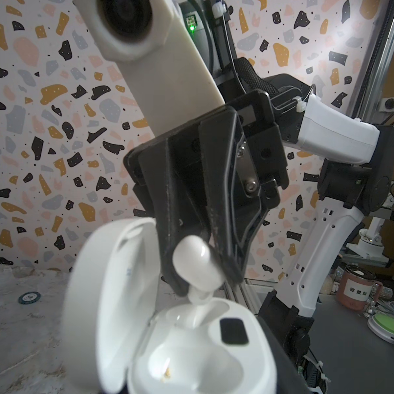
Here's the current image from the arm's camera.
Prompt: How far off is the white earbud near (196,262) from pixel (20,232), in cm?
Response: 80.2 cm

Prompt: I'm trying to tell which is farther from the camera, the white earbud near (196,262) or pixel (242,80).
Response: pixel (242,80)

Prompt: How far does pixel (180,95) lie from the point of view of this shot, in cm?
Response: 13.1 cm

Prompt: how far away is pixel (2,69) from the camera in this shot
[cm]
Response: 58.3 cm

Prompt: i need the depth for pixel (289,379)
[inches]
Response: 2.3 in

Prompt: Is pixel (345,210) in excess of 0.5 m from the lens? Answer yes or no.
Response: no

